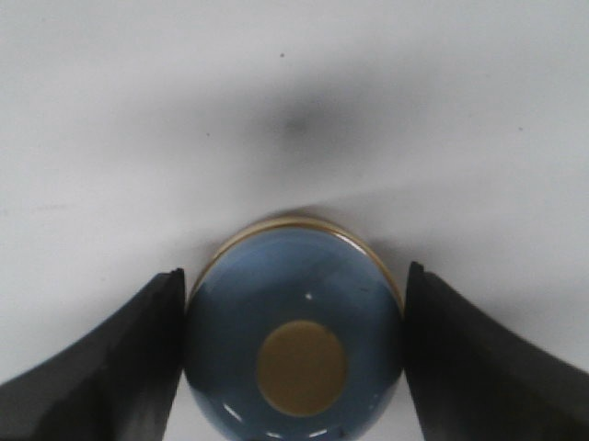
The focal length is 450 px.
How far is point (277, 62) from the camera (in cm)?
15.2
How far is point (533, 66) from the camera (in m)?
0.155
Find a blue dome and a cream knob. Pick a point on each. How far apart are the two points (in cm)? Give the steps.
Blue dome: at (296, 304), depth ~ 10.2 cm
Cream knob: at (301, 367), depth ~ 10.1 cm
Difference in the image plane ~ 1.4 cm
Depth difference = 10.2 - 10.1 = 0.1 cm
Total distance = sqrt(difference in the image plane**2 + depth difference**2) = sqrt(1.4**2 + 0.1**2) = 1.4 cm
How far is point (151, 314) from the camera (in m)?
0.095
